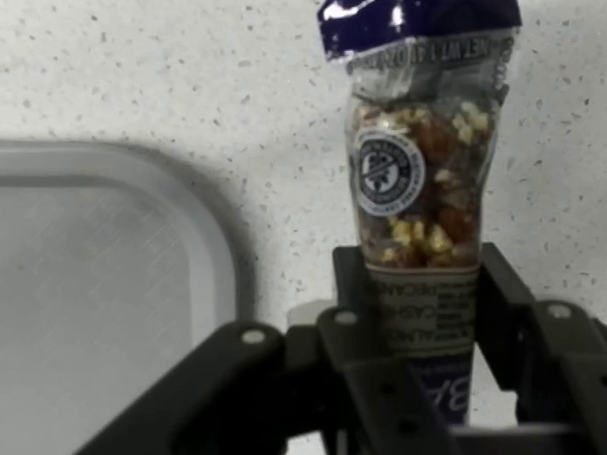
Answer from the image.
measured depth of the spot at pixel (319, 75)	24.9 centimeters
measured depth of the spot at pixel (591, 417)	8.9 centimeters
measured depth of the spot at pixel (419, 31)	13.0 centimeters
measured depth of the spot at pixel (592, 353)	10.5 centimeters
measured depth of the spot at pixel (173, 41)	24.0 centimeters
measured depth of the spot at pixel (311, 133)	25.7 centimeters
